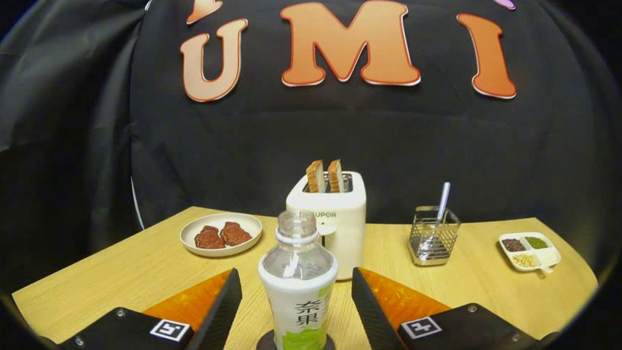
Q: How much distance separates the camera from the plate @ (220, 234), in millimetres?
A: 469 millimetres
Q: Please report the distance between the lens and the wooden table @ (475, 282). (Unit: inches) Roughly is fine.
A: 10 inches
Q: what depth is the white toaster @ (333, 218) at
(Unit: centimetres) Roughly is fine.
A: 31 centimetres
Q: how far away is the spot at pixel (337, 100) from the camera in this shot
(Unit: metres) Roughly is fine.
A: 0.51 metres
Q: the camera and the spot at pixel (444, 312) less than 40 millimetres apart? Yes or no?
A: no
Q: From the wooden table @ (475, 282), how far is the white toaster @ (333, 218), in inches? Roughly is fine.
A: 11 inches
